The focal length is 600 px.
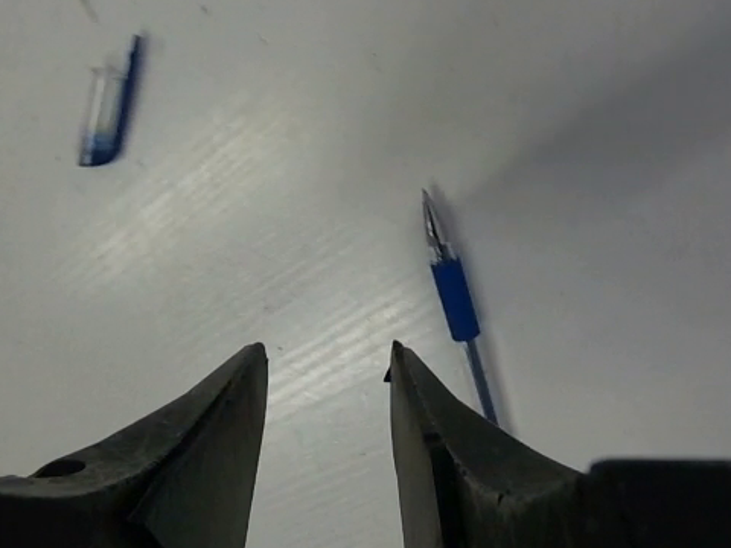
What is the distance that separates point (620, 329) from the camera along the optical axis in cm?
21.0

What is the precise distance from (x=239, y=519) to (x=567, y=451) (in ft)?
0.503

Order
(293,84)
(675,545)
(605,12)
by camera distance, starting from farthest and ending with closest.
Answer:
(293,84) → (605,12) → (675,545)

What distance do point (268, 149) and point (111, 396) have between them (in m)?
0.131

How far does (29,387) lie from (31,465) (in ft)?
0.142

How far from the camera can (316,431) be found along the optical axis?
24.3 centimetres

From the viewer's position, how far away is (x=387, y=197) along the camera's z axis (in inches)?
8.22

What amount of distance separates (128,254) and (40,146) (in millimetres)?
52

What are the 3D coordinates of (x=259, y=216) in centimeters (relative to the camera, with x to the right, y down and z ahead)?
(-3.9, -2.1, 21.8)

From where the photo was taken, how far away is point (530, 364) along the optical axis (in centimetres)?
22.0

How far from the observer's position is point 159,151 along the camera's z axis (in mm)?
217

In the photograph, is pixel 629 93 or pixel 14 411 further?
pixel 14 411

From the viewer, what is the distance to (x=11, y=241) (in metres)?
0.239

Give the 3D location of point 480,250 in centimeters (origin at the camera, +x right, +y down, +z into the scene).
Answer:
(4.0, -0.8, 21.0)

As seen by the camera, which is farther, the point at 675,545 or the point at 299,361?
the point at 299,361

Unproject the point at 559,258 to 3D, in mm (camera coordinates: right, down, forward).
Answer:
(66, -5, 206)

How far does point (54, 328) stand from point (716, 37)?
0.262 metres

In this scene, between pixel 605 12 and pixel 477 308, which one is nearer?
pixel 605 12

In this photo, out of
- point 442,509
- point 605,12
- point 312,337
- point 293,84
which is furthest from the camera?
point 312,337

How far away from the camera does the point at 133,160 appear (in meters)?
0.219

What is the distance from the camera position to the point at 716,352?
208 millimetres

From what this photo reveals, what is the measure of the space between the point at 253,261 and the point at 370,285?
4.5 cm

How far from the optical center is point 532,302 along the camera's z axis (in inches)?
8.37
